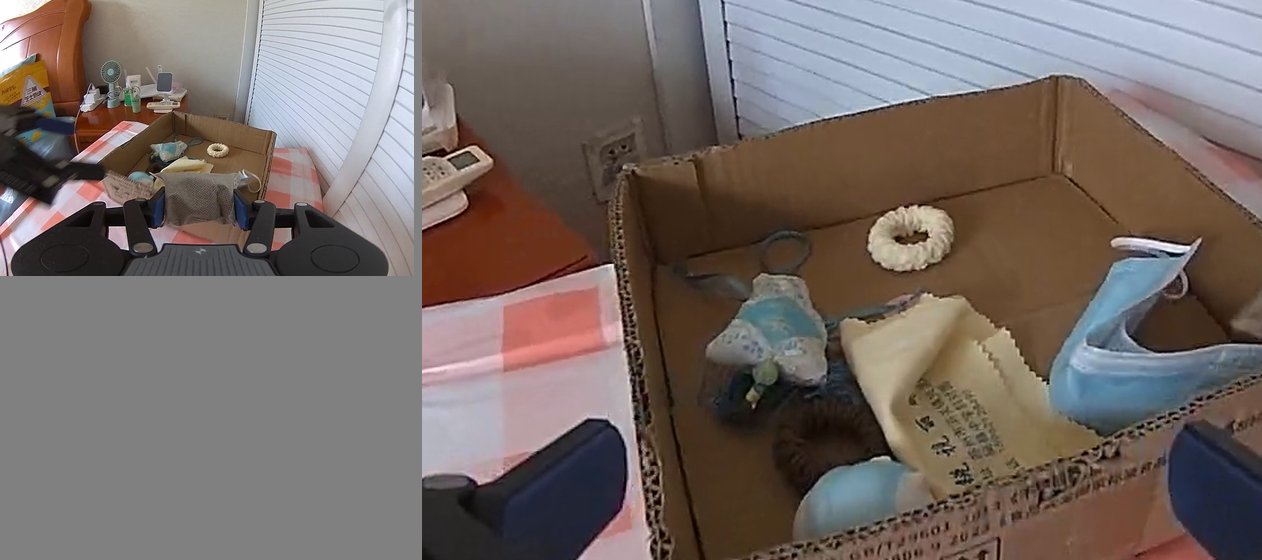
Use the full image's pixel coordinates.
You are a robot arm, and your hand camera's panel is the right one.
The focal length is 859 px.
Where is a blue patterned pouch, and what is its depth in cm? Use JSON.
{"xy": [771, 335], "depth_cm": 33.7}
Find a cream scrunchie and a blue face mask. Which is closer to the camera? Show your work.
Cream scrunchie: at (910, 238), depth ≈ 45.0 cm
Blue face mask: at (1121, 345), depth ≈ 30.3 cm
Depths: 30.3 < 45.0
Answer: blue face mask
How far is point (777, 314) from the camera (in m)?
0.347
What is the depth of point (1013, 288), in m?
0.414
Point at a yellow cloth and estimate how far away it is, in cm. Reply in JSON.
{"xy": [965, 391], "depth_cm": 34.2}
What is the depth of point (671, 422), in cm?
33.6
